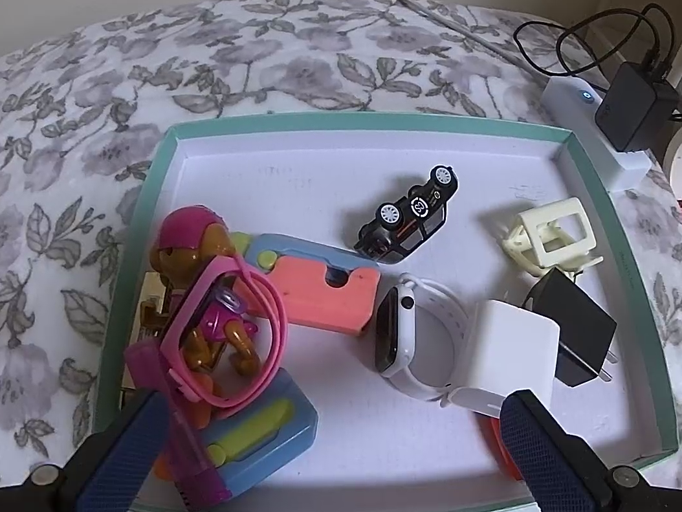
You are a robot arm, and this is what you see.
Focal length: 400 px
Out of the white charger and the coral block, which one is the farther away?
It's the coral block.
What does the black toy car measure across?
2.7 cm or so.
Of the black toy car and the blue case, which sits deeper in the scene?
The black toy car.
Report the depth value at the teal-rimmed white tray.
Roughly 18.2 cm from the viewpoint.
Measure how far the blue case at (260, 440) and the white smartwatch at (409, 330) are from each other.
Best guess: 8.0 cm.
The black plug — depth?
Roughly 17.1 cm from the viewpoint.
